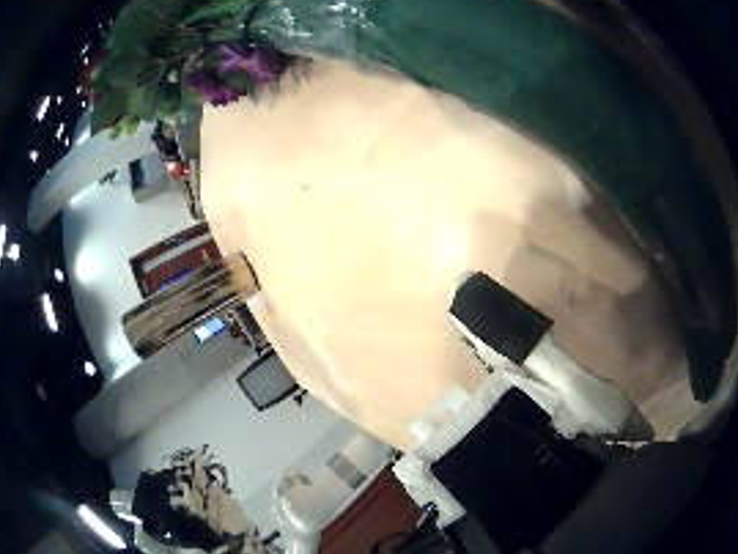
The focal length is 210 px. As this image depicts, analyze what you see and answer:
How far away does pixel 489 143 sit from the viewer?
66 millimetres

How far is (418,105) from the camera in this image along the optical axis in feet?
0.250

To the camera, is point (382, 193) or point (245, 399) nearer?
point (382, 193)

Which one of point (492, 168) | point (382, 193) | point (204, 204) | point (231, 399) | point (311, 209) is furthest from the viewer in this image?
point (231, 399)

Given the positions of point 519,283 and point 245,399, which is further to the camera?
point 245,399

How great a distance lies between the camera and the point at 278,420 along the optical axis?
1.877m

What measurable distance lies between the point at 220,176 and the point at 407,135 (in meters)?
0.385

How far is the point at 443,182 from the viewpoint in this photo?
88mm

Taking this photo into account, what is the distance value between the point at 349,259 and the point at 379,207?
0.175 ft

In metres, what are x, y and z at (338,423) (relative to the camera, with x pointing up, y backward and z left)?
(-1.604, -1.947, 0.336)

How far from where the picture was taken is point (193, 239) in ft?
11.011

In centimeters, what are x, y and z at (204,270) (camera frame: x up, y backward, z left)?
(1.6, -33.5, 31.7)

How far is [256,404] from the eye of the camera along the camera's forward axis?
5.667 feet

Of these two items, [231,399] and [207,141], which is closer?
[207,141]

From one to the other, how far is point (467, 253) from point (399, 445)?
1.260 ft

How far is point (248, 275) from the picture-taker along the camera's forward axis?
1.235ft

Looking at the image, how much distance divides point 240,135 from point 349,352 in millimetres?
300

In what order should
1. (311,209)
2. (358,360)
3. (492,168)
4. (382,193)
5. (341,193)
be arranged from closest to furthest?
1. (492,168)
2. (382,193)
3. (341,193)
4. (311,209)
5. (358,360)

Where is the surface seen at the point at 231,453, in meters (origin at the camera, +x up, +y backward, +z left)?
(-1.824, -1.437, 1.445)

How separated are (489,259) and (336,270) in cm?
12.4

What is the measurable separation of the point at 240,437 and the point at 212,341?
1.201 meters

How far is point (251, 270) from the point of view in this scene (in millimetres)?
395

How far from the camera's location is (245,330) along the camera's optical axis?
1.289 m
